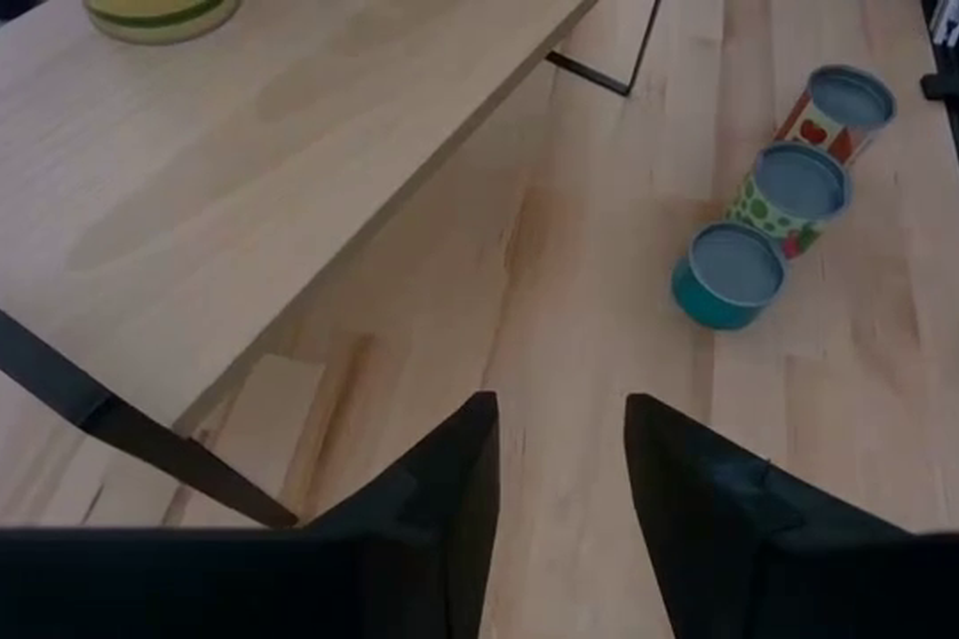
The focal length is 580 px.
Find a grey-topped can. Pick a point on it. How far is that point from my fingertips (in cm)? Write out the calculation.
Where the fingertips would meet: pixel (572, 425), depth ≈ 11.0 cm
Grey-topped can: pixel (730, 274), depth ≈ 35.8 cm
Ahead = object depth - fingertip depth = 35.8 - 11.0 = 24.8 cm
Right of the fingertips ≈ 12.2 cm
Down from the fingertips ≈ -5.1 cm
Total distance = √(ahead² + right² + down²) = √(24.8² + 12.2² + (-5.1)²) = 28.1 cm
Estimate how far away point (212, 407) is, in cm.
18.6
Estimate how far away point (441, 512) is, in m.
0.062
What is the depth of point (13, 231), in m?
0.188
